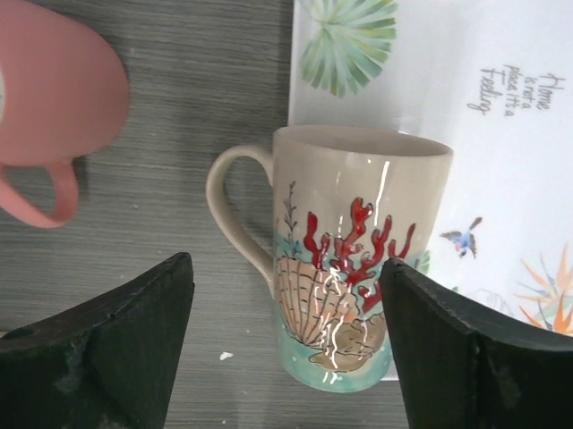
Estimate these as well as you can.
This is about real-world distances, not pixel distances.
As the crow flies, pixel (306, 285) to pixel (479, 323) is 118 mm.
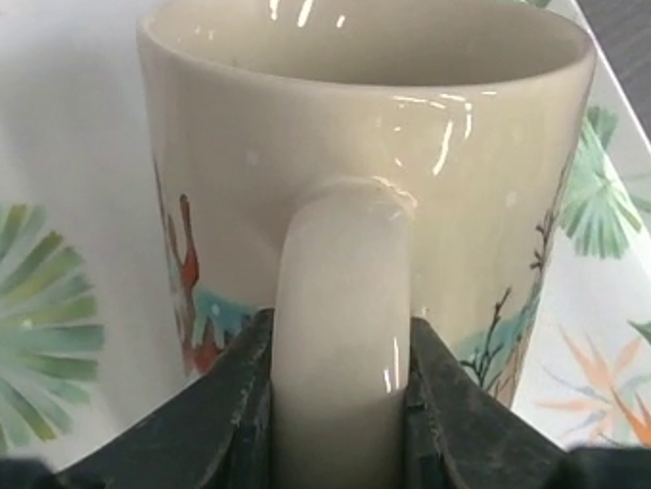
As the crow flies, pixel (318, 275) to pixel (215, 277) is 44 mm.
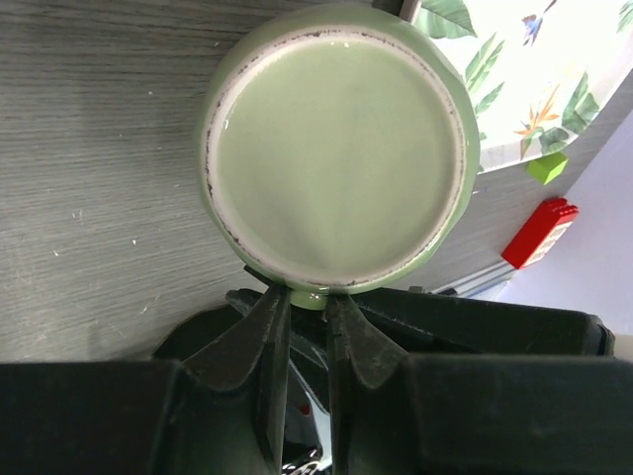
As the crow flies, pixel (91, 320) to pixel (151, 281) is 38 mm.
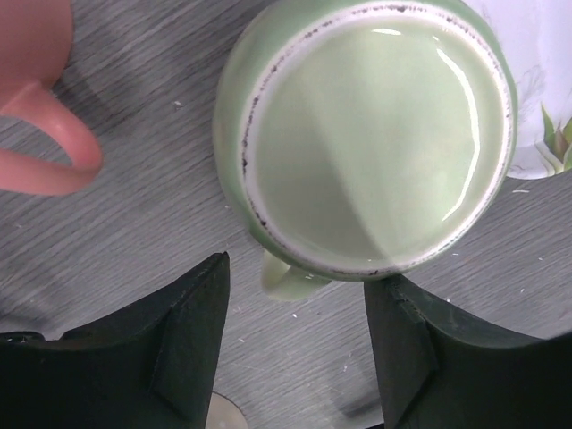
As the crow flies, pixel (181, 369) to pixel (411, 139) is 80 mm.
